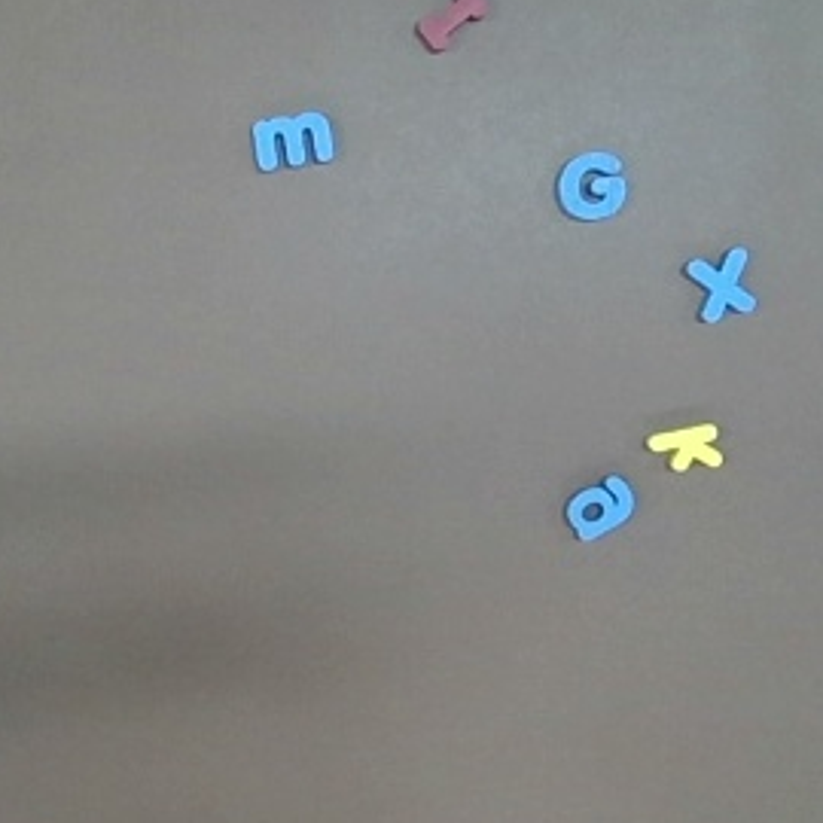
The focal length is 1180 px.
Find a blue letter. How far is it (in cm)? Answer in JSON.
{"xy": [303, 135], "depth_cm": 56.8}
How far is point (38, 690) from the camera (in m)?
0.622
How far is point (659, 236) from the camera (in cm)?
57.1
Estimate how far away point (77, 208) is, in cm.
58.0
